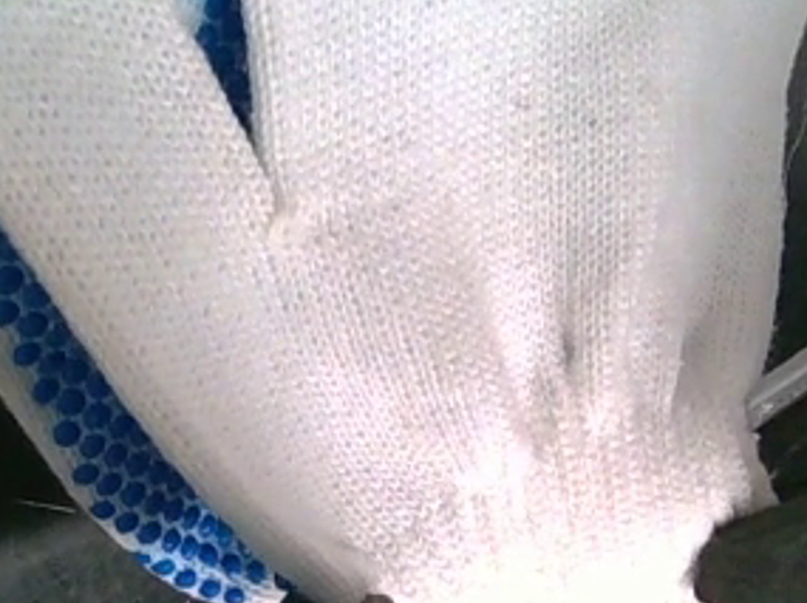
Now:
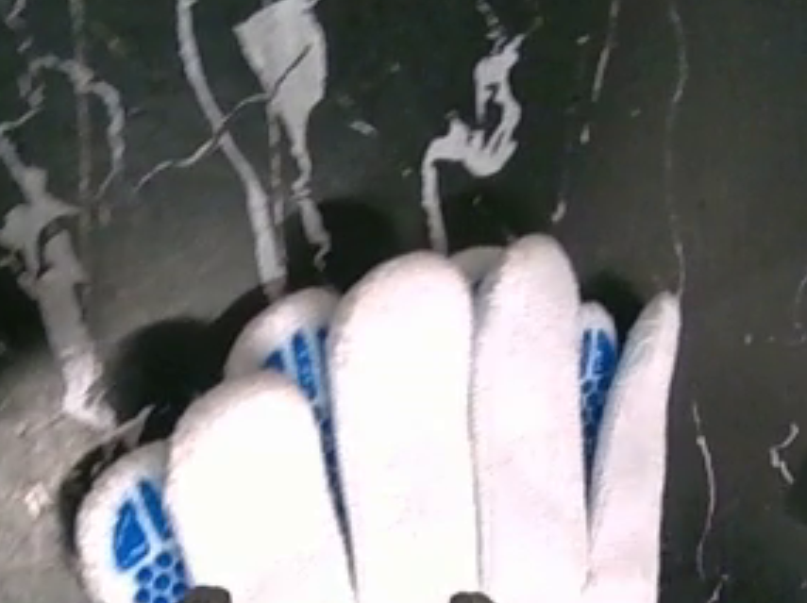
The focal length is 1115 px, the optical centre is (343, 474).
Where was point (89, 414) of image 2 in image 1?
out of view
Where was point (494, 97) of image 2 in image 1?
out of view
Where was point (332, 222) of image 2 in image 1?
out of view
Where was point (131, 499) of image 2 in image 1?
out of view
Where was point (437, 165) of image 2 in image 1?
out of view
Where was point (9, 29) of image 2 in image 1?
out of view
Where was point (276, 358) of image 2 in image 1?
out of view
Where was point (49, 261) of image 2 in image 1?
out of view
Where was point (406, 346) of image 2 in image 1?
out of view
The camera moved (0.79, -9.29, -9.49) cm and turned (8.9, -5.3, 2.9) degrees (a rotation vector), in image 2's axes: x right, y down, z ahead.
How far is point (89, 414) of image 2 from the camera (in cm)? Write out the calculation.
Same point in image 1: out of view, so can't triangulate
Depth by eye ≈ 17.5 cm
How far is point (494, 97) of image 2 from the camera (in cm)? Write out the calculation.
Same point in image 1: out of view, so can't triangulate
Depth by eye ≈ 19.5 cm
